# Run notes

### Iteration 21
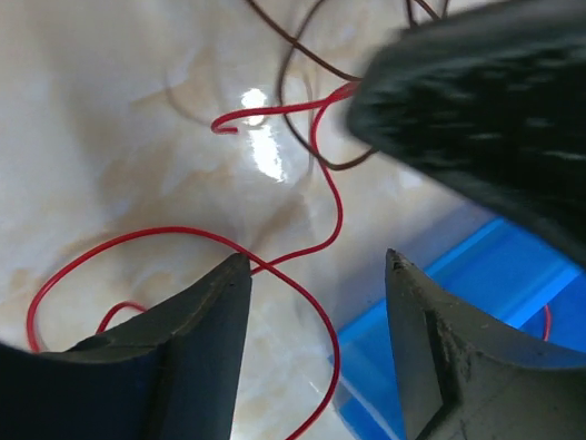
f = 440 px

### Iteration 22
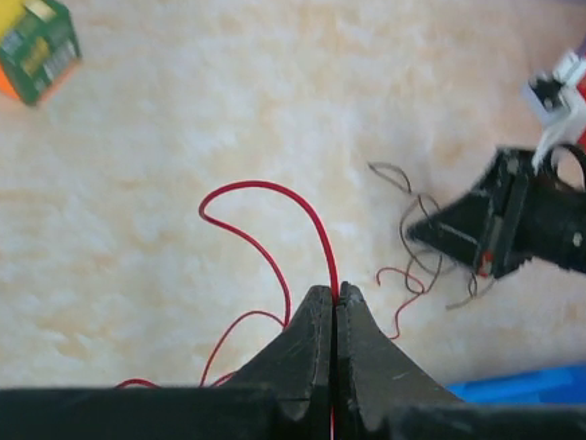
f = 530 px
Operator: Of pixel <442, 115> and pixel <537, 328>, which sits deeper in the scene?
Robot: pixel <442, 115>
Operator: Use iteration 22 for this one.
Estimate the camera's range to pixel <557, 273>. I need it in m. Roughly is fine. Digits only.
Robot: 0.52
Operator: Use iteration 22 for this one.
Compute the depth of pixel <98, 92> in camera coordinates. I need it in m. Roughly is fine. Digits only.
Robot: 0.51
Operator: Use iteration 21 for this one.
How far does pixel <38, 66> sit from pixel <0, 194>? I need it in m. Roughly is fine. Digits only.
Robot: 0.03
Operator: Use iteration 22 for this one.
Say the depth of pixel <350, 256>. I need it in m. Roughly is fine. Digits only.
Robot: 0.49
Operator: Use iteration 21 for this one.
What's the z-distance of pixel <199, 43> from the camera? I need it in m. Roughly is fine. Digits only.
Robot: 0.12
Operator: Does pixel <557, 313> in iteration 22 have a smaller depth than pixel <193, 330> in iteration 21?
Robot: Nope.
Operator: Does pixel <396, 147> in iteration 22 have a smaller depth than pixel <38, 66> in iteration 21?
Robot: Nope.
